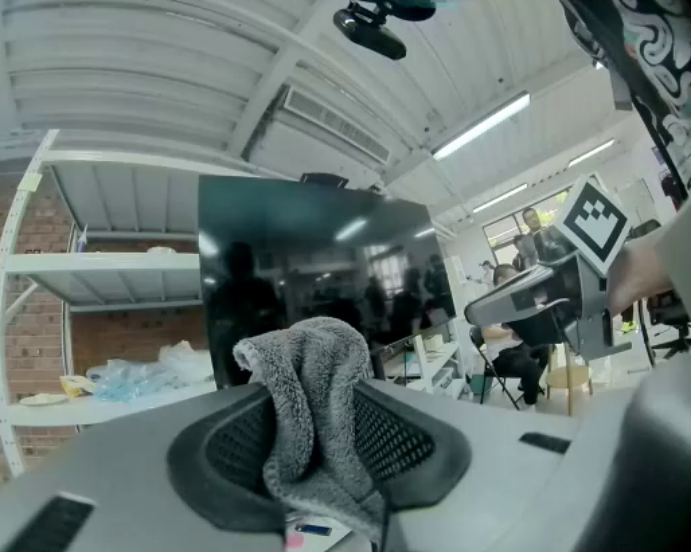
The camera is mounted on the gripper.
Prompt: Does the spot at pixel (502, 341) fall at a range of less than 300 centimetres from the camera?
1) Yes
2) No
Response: 1)

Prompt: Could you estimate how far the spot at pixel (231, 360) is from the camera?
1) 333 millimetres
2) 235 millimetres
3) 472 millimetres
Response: 3)

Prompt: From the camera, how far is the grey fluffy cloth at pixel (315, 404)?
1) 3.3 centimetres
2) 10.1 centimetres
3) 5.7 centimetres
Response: 2)

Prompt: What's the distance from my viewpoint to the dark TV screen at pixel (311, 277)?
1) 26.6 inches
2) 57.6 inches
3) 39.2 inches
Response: 1)

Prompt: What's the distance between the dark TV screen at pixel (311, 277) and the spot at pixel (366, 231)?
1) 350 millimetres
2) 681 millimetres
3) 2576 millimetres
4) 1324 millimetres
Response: 1)

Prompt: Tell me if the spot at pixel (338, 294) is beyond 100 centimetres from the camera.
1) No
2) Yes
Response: 1)

